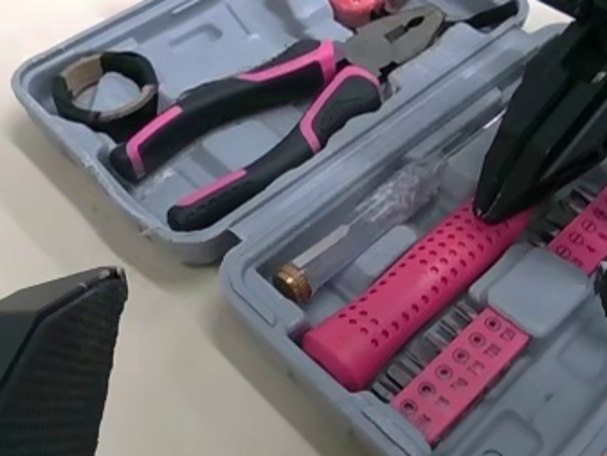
Of the pair point 11,372 and point 81,155, the one farther out is point 81,155.
Of the pair point 406,449 and point 440,69, the one farther out is point 440,69.
Of the pair point 485,282 and point 9,373, the one farther out is point 485,282.
